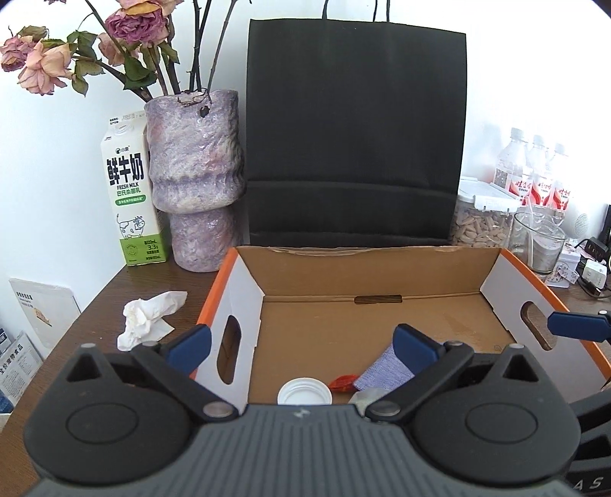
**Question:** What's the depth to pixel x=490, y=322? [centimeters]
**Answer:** Roughly 28.1 cm.

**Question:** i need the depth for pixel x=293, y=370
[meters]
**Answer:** 0.243 m from the camera.

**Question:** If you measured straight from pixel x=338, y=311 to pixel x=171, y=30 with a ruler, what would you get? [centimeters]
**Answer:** Roughly 35.8 cm.

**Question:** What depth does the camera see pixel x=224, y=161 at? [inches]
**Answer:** The camera is 12.8 in from pixel x=224, y=161.

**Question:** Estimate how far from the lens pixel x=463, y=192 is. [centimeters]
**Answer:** Looks like 31.5 cm.

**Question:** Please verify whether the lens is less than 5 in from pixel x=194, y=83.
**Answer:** Nope

